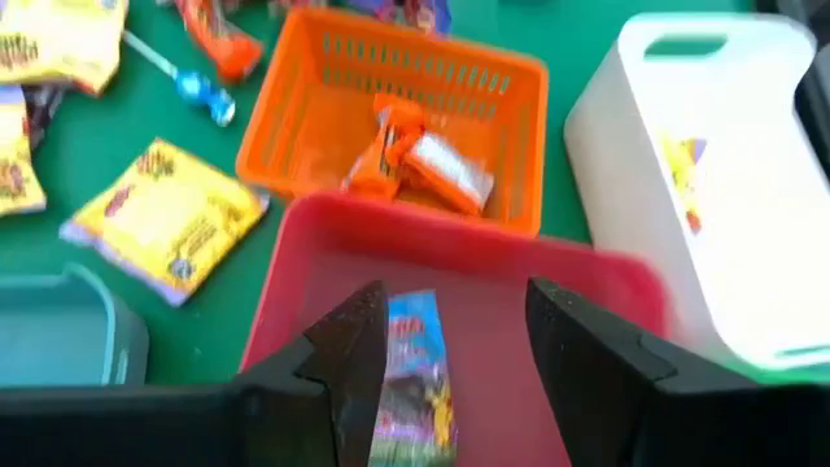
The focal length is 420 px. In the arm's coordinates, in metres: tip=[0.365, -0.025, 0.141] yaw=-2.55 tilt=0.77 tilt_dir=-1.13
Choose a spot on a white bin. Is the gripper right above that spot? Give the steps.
White bin: pixel (745, 271)
Where the gripper would land: (398, 357)
Offset right in the image ~ 0.238 m
Offset up in the image ~ 0.063 m
Image right, in the arm's axes = (cos(yaw), sin(yaw)) = (cos(-2.55), sin(-2.55)) = (-0.830, -0.558)
Image up, in the arm's axes = (-sin(yaw), cos(yaw)) = (0.558, -0.830)
Move = offset right * image right + offset up * image up = 0.238 * (-0.830, -0.558) + 0.063 * (0.558, -0.830) = (-0.162, -0.185) m
Target = tip + move = (0.365, -0.025) + (-0.162, -0.185) = (0.203, -0.210) m
Distance to move = sqrt((-0.162)**2 + (-0.185)**2) = 0.246 m
Lined up (within 0.02 m)? 0.246 >= 0.02, so no
